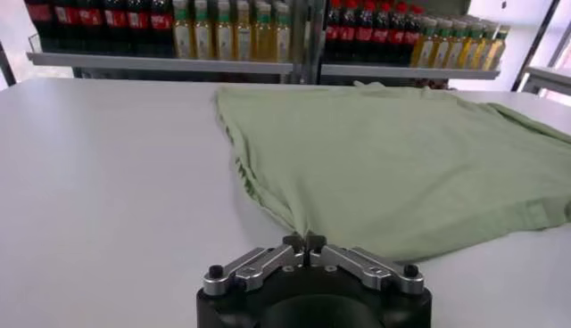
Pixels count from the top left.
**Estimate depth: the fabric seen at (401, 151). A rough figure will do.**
approx. 41 centimetres

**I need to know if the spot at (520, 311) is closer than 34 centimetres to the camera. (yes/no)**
yes

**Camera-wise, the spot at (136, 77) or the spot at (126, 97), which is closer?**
the spot at (126, 97)

